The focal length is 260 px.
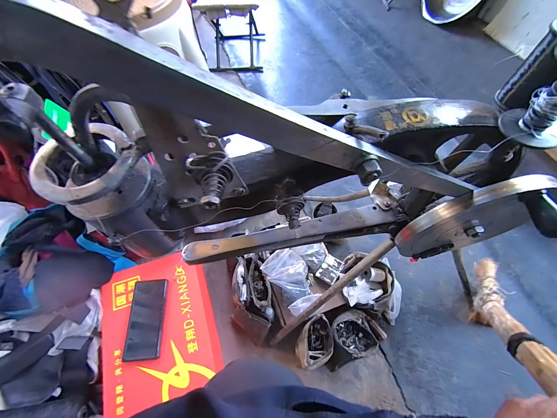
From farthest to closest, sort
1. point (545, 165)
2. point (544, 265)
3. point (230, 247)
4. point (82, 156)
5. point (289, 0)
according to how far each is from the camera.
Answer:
point (289, 0) → point (545, 165) → point (544, 265) → point (230, 247) → point (82, 156)

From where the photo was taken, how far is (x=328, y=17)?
118.3 centimetres

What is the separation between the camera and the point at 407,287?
2.262 feet

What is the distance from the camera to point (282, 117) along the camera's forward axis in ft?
0.42

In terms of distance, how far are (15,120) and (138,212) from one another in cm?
8.1

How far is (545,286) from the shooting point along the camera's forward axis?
0.68m

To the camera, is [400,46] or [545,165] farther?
[400,46]

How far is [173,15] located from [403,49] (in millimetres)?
924

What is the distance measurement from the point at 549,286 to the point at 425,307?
337mm

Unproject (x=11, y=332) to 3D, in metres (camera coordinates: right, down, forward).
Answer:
(-0.536, 0.248, 0.518)

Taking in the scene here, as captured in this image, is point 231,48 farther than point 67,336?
Yes

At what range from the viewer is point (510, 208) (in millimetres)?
292

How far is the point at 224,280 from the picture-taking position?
700 mm

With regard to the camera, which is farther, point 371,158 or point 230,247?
point 230,247

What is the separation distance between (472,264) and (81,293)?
3.137 feet

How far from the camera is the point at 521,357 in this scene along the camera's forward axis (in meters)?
0.31

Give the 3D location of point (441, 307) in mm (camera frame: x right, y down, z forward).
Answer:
(419, 254, 662)

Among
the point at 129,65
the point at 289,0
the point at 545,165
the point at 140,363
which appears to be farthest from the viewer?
the point at 289,0

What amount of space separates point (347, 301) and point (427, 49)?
3.499ft

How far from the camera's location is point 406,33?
1108mm

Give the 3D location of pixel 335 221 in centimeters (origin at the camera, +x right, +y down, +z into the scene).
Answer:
(7.1, 1.6, 32.0)

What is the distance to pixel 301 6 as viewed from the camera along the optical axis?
1.23 metres

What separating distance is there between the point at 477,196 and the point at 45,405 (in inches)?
29.85
